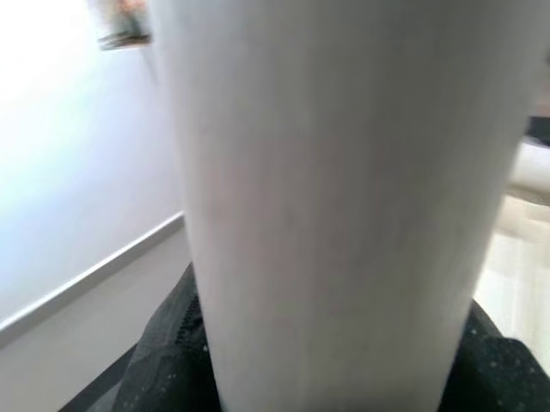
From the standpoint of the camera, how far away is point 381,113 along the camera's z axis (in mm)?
41

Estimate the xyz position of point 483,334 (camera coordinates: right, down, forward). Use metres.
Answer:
(0.038, 0.024, 0.063)

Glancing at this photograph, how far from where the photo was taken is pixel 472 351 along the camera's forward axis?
62 mm

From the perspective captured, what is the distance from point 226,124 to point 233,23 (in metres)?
0.012

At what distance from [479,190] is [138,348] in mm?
61

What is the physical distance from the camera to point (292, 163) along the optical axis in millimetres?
45

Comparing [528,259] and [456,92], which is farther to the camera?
[528,259]

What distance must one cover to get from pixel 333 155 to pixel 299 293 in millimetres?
22

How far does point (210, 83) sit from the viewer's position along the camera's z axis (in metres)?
0.045

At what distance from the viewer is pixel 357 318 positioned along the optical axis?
5.4cm

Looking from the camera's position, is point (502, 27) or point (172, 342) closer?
point (502, 27)

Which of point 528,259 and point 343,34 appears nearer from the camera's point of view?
point 343,34

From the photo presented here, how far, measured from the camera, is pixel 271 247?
51 mm

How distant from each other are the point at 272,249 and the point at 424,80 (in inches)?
1.16

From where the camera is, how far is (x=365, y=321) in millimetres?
55

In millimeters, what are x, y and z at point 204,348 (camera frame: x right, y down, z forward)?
(-13, 26, 61)

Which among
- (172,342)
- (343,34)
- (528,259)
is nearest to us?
(343,34)

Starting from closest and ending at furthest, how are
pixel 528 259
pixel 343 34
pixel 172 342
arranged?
pixel 343 34
pixel 172 342
pixel 528 259

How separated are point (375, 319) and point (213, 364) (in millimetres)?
29

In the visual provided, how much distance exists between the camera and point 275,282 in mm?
53

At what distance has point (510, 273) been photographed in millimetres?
261

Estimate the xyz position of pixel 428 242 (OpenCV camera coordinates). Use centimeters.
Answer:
(2.2, 0.6, 4.9)
